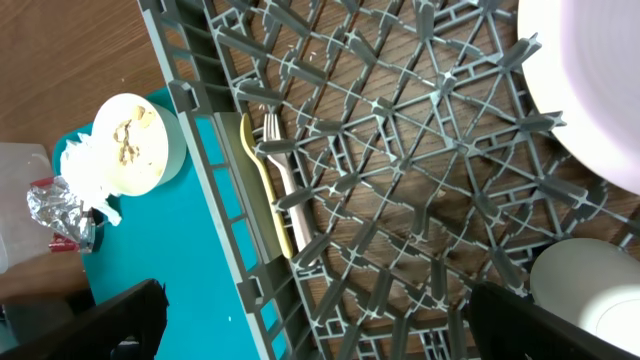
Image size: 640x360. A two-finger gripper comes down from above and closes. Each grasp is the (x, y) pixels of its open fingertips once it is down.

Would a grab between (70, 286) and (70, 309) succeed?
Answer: No

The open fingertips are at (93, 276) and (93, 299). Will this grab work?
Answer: No

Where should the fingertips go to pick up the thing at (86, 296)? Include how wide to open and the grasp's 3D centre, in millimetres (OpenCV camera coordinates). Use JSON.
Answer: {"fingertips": [[83, 307], [85, 285]], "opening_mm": 39, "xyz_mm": [-361, 183, 498]}

